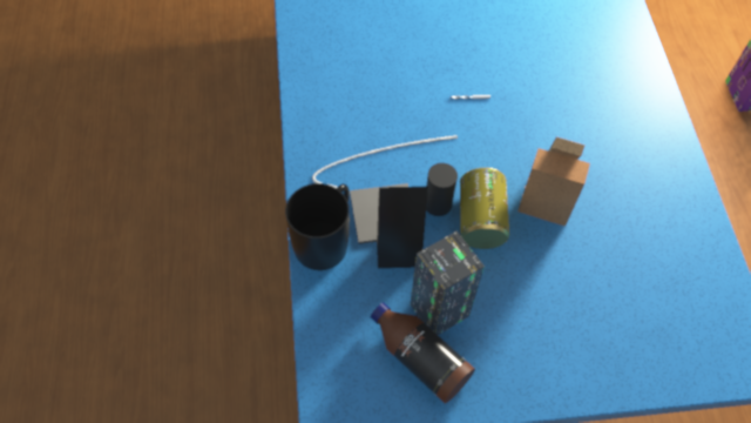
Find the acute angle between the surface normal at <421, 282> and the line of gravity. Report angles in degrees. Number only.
90
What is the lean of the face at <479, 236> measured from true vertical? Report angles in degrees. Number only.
0
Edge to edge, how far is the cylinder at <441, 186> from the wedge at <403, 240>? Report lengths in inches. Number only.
2.3
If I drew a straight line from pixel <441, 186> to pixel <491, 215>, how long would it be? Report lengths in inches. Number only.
3.4
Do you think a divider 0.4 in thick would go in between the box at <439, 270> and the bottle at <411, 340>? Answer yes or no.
no
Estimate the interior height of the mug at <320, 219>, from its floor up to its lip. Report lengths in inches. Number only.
4.1
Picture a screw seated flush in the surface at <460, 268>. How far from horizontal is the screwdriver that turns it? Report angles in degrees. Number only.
90
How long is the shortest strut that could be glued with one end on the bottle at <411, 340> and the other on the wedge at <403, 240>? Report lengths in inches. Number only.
3.1
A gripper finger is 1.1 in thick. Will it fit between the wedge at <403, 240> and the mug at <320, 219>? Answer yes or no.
yes
